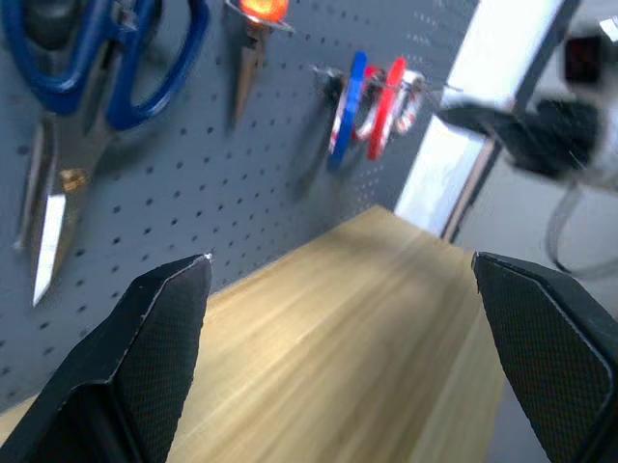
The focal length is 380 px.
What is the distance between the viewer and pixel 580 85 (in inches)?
10.05

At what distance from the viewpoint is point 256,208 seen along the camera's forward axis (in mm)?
377

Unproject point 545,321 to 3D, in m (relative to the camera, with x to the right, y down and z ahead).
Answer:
(0.047, 0.016, 0.073)

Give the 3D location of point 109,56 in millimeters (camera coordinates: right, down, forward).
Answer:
(-84, -80, 162)

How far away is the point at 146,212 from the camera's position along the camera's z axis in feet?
0.871

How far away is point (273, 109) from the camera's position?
320 mm

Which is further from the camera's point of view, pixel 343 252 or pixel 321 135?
pixel 343 252

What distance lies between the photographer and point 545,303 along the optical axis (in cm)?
7.3

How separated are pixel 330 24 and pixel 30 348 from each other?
0.337 meters

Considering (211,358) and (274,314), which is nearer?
(211,358)

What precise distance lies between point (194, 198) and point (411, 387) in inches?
10.50

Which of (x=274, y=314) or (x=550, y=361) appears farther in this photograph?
(x=274, y=314)

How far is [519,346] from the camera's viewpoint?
81 mm

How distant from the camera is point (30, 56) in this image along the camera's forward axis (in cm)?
14.5

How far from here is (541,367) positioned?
0.240ft

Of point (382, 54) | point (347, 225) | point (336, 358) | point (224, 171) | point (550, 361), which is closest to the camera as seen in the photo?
point (550, 361)

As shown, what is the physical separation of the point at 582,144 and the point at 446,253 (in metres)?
0.346

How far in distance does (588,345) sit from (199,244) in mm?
304

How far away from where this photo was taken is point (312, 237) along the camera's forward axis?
20.65 inches

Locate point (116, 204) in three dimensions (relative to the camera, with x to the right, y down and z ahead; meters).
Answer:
(-0.120, -0.022, 0.242)

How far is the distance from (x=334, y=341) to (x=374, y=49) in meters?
0.312

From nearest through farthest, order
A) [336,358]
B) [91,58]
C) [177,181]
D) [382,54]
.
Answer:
[91,58]
[177,181]
[336,358]
[382,54]

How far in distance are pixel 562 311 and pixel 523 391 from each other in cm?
2.2
